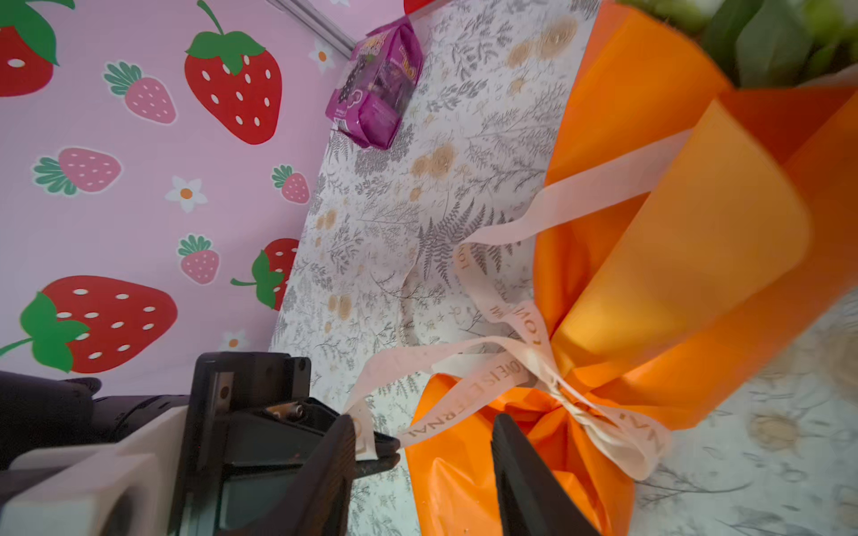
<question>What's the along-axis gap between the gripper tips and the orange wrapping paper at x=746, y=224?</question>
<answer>That'd be 42 millimetres.</answer>
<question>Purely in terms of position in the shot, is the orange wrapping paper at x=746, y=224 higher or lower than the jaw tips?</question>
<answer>In the shot, the orange wrapping paper at x=746, y=224 appears higher than the jaw tips.</answer>
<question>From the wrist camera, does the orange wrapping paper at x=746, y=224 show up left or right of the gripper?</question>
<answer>I'm going with right.</answer>
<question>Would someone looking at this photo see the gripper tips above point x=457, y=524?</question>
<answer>Yes.</answer>
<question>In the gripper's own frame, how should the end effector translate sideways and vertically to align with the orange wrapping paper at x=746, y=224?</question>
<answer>You'd move 120 millimetres to the right and 49 millimetres up.</answer>
